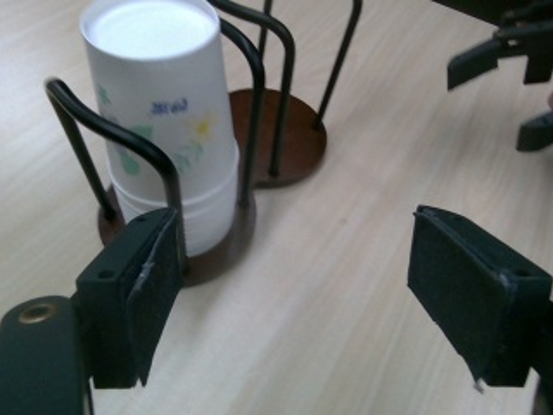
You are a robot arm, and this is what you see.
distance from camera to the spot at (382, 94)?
Roughly 37.7 cm
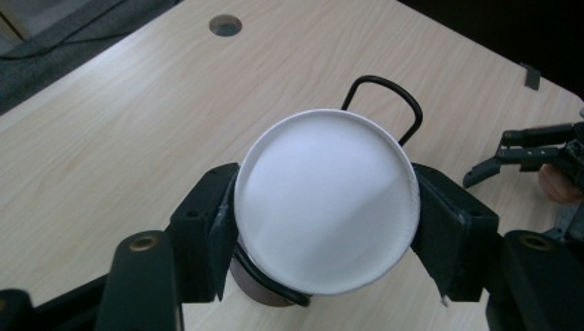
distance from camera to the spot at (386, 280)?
Roughly 30.9 cm
